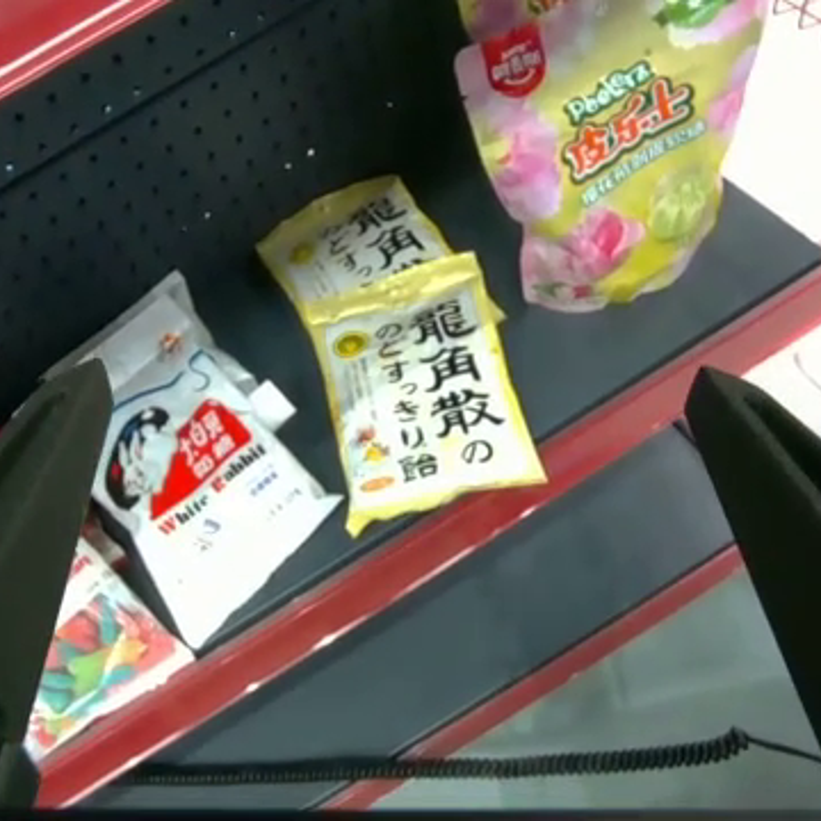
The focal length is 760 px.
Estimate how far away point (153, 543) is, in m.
0.501
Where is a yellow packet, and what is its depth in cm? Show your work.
Pixel: (432, 434)
Opposite edges: (332, 416), (505, 366)
Span in pixels = √((505 − 332)² + (416 − 366)²) = 180 px
True span ≈ 12.2 cm
Distance = focal length × true span ÷ span in pixels = 760 × 12.2 ÷ 180 = 51.5 cm
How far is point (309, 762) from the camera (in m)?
0.818
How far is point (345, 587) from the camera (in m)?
0.500
